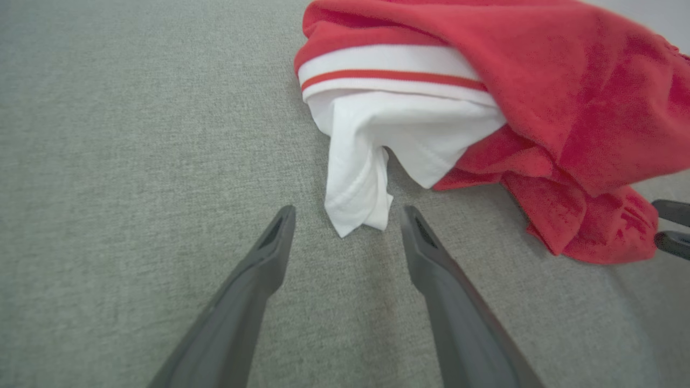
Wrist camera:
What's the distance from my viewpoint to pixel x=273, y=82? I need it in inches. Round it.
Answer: Maybe 6in.
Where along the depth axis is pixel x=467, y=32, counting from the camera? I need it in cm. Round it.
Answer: I'd estimate 9cm.
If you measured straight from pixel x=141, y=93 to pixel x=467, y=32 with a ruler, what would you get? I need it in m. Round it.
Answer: Roughly 0.16m in a straight line.
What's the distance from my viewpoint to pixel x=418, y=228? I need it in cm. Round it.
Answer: Roughly 9cm from the viewpoint.
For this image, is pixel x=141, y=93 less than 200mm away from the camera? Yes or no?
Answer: Yes.
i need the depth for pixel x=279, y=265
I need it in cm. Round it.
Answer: Roughly 8cm from the viewpoint.
